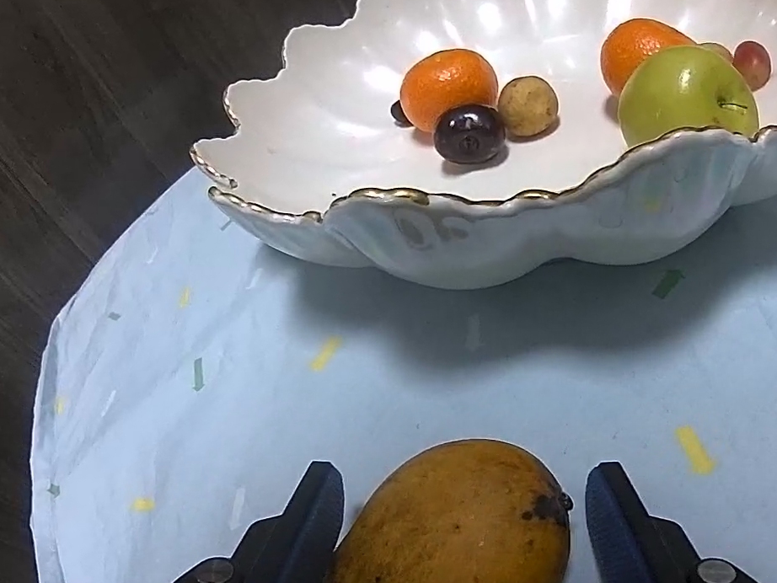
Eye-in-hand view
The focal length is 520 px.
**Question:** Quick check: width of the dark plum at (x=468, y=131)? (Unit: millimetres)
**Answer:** Around 29 mm

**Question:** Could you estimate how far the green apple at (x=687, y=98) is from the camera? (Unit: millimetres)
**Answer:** Around 134 mm

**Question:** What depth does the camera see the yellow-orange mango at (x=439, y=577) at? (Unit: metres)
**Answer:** Around 0.089 m

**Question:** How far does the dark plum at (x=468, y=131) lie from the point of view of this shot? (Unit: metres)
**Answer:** Around 0.194 m

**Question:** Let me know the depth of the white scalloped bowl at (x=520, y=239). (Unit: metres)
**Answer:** Around 0.115 m

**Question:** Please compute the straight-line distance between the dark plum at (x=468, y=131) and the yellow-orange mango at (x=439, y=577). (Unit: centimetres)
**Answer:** Around 16.4 cm

